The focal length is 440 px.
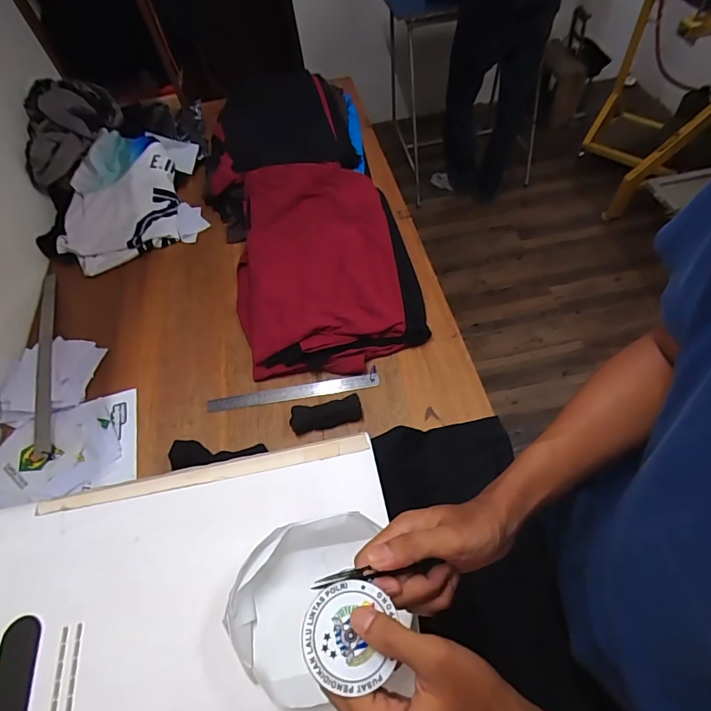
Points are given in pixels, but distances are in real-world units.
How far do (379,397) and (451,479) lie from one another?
20.2cm

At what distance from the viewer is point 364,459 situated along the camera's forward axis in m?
0.569

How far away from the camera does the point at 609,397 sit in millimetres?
388

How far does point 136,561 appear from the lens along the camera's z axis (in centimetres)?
52.2

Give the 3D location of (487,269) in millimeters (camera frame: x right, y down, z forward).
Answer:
(615, -397, 2014)

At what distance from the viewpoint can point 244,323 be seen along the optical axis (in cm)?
88.7

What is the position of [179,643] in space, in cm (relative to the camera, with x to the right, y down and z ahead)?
(-19.2, 31.5, 47.5)

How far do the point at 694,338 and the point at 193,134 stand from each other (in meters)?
1.372

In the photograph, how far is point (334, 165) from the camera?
107.7 centimetres

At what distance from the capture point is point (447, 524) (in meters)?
0.327

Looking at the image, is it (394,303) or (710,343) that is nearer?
(710,343)

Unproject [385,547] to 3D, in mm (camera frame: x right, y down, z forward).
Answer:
(23, 141, 315)

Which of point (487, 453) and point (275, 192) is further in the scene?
point (275, 192)

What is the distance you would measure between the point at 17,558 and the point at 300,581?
1.140 feet

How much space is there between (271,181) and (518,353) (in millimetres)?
1187

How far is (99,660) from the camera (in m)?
0.465

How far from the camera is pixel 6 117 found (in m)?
1.115

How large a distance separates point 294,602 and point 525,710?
275 mm

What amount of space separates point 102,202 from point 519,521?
4.068 feet

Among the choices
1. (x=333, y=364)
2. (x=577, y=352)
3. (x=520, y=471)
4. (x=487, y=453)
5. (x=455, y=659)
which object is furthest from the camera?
(x=577, y=352)

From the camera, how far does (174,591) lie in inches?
19.84

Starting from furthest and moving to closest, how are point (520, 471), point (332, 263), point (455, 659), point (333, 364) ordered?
point (332, 263), point (333, 364), point (520, 471), point (455, 659)

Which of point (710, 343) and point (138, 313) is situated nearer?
point (710, 343)
